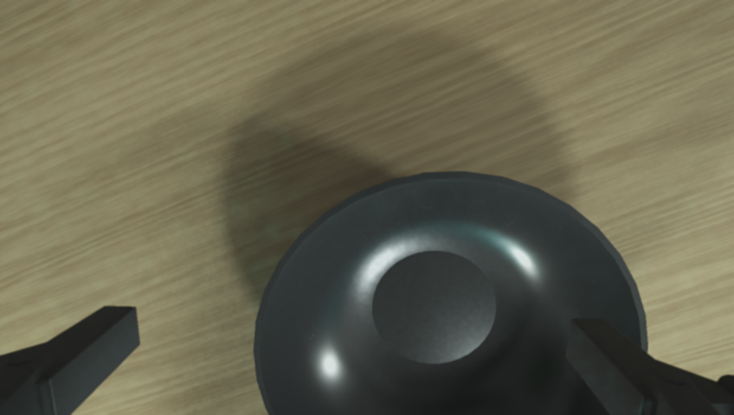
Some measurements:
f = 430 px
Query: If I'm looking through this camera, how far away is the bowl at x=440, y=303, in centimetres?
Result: Seen from the camera, the bowl at x=440, y=303 lies at a depth of 25.5 centimetres.
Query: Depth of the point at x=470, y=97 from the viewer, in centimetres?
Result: The camera is separated from the point at x=470, y=97 by 23.1 centimetres.
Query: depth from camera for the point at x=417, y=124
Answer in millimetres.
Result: Along the camera's viewing axis, the point at x=417, y=124 is 235 millimetres out.
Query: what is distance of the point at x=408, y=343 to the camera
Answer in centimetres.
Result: The point at x=408, y=343 has a depth from the camera of 26.2 centimetres.
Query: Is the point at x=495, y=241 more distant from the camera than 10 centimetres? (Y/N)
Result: Y.
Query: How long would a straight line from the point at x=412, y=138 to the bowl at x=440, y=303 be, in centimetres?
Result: The distance separating the point at x=412, y=138 and the bowl at x=440, y=303 is roughly 9.8 centimetres.
